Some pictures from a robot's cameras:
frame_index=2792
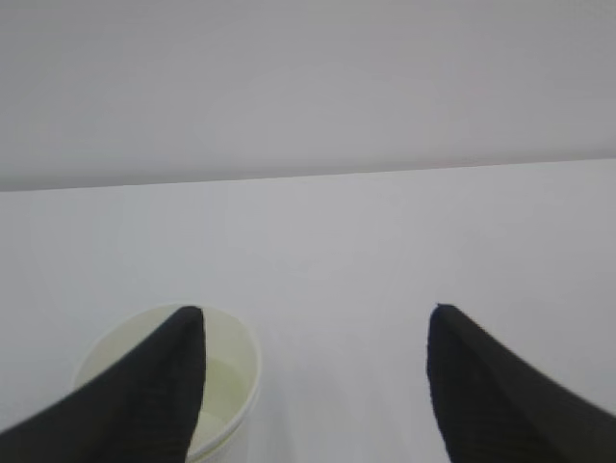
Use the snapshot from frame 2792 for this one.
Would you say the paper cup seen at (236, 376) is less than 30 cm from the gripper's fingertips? Yes.
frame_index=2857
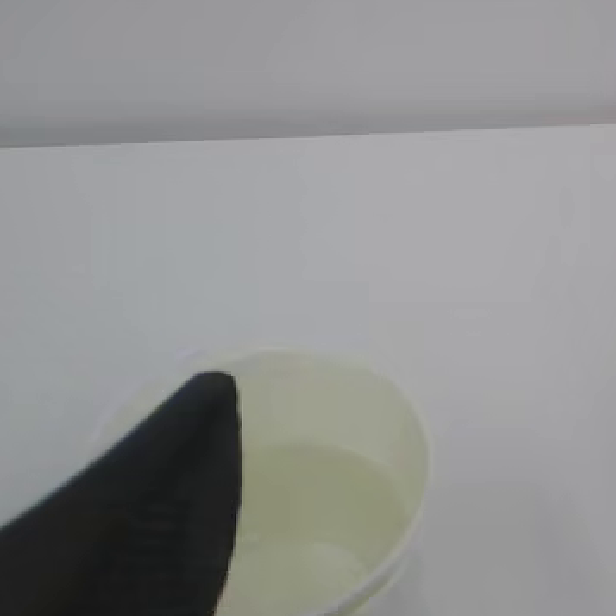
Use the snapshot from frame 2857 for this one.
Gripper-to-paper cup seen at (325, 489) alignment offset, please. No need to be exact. 3 cm left, 8 cm down.
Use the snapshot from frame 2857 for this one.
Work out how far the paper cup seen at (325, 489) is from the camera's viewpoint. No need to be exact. About 22 cm.
